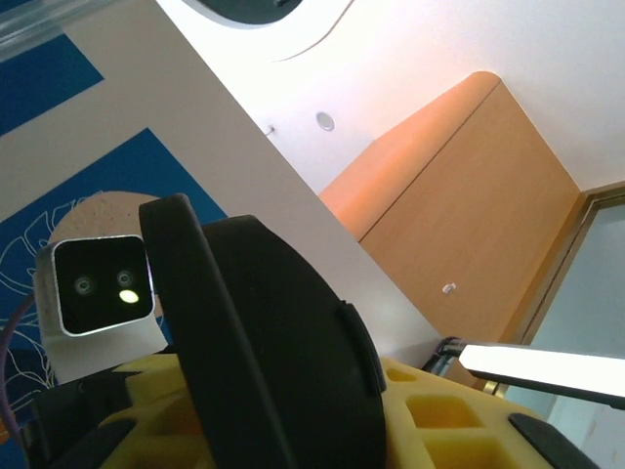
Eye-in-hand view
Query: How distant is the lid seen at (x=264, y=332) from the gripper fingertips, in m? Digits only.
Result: 0.034
